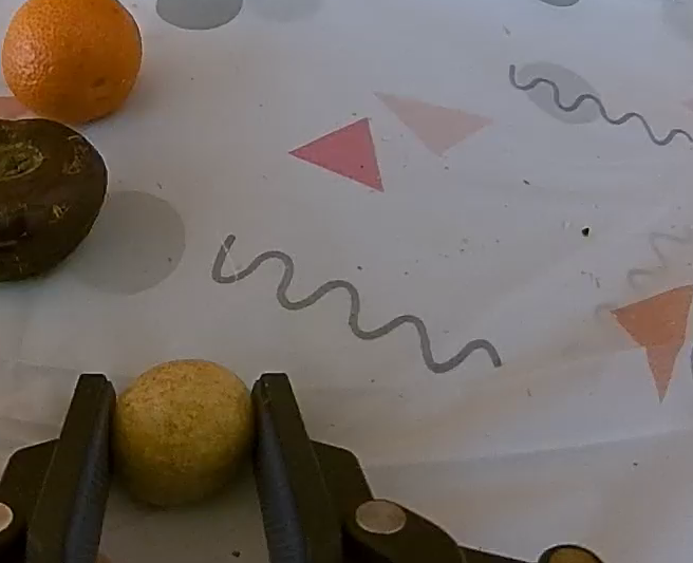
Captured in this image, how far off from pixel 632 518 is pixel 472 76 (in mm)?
137

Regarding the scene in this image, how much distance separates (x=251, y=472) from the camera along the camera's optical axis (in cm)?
11.5

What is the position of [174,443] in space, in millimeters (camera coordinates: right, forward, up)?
(-27, 101, -27)

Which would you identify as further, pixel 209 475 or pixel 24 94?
pixel 24 94

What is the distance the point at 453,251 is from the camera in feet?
0.508

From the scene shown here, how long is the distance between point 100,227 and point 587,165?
13.5 cm

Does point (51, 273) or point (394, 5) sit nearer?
point (51, 273)

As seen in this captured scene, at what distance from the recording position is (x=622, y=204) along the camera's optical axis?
0.563ft

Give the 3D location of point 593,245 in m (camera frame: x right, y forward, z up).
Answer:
(0.065, 0.161, 0.008)

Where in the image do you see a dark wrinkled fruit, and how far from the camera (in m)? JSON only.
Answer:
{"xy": [14, 213], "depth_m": 0.121}

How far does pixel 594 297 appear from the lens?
5.94 inches

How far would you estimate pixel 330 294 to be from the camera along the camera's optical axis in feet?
0.470

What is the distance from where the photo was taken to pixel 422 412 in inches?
5.05

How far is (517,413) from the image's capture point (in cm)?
13.0

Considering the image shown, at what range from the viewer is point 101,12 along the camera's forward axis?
0.150 meters

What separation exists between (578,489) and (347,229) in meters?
0.079

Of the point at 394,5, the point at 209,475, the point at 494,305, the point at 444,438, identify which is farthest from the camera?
the point at 394,5

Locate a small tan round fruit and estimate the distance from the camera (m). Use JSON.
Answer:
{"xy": [183, 432], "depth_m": 0.102}

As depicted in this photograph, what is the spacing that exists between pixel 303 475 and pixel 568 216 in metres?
0.109
